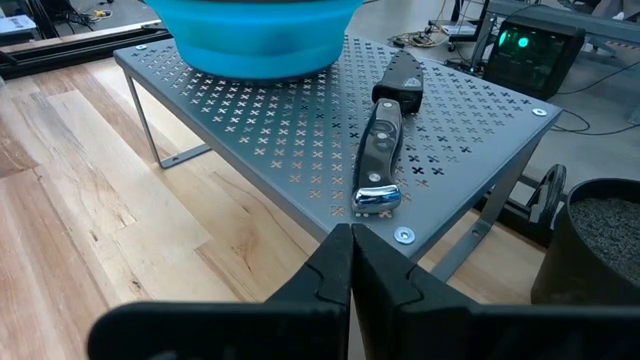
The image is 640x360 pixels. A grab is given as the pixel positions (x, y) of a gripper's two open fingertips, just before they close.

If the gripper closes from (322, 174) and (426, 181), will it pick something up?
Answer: Yes

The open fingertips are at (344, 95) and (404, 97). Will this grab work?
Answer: No

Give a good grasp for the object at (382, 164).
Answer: [[339, 147], [420, 159]]

